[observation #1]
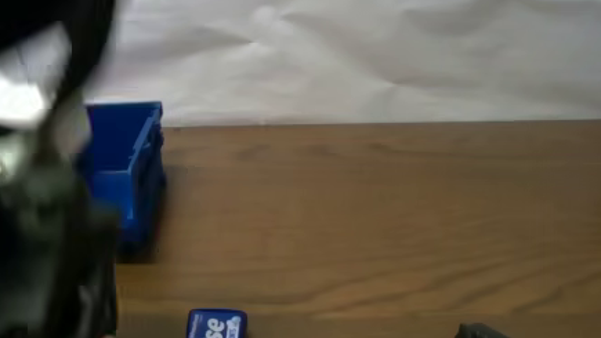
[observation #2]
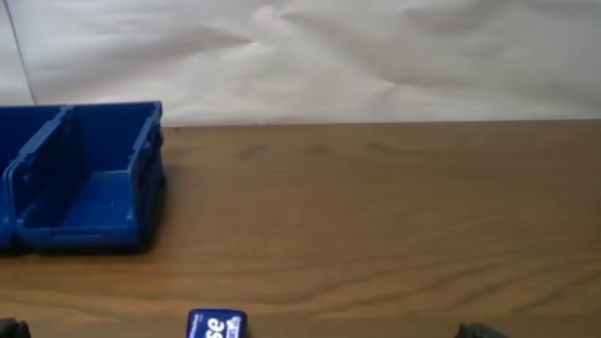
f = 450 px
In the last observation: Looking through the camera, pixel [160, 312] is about 31.6 cm away.
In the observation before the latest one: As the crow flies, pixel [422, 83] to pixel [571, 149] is 19.1 cm.
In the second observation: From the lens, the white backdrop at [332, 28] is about 55.7 cm away.
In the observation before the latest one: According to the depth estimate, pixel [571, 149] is 58.3 cm from the camera.
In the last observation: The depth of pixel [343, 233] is 41.2 cm.
